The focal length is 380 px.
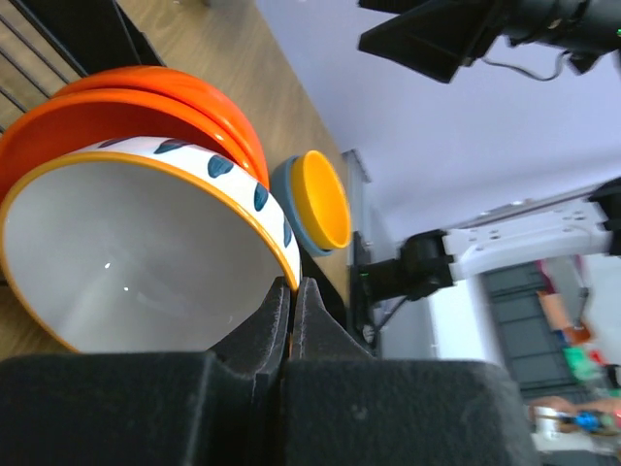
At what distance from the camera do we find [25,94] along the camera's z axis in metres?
0.206

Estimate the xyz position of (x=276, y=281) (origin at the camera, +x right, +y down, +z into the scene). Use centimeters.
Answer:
(-1.3, 1.5, 13.6)

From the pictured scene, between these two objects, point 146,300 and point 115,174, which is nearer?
point 115,174

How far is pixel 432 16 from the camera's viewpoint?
0.921 ft

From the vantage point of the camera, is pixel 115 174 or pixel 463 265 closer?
pixel 115 174

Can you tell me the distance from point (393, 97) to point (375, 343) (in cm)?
45.3

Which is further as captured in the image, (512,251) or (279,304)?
(512,251)

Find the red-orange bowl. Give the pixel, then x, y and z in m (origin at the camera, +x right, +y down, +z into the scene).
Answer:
[162, 100], at (-0.057, -0.052, 0.144)

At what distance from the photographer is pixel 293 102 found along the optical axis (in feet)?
1.960

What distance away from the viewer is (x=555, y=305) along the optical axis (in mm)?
2137

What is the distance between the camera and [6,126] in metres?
0.191

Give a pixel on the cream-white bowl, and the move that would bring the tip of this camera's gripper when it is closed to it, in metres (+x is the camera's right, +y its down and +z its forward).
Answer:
(126, 262), offset (-0.078, -0.008, 0.021)

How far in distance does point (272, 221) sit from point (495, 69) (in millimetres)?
697

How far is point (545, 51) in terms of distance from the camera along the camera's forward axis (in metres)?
0.627

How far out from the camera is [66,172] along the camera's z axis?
13.0 cm

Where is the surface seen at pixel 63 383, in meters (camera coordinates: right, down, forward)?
(-0.021, 0.013, 0.032)

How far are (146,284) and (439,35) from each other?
0.276m

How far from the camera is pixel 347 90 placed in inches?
28.27

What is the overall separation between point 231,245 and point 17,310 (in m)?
0.106
